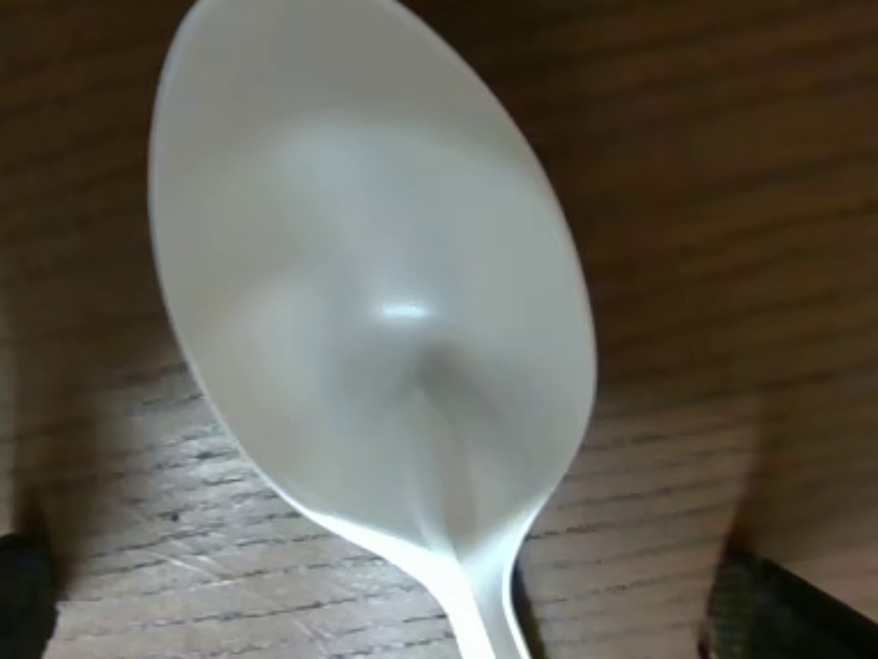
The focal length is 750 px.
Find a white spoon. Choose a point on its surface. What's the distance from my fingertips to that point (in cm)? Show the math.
Where the fingertips would meet: at (374, 605), depth ~ 9.5 cm
White spoon: at (369, 273), depth ~ 7.7 cm
Ahead = object depth - fingertip depth = 7.7 - 9.5 = -1.8 cm
Right of the fingertips ~ 0.0 cm
Down from the fingertips ~ -4.1 cm
Distance = sqrt(ahead**2 + right**2 + down**2) = sqrt((-1.8)**2 + 0.0**2 + (-4.1)**2) = 4.5 cm
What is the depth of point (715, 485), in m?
0.09
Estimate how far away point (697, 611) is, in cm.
9.6
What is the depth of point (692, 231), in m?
0.08
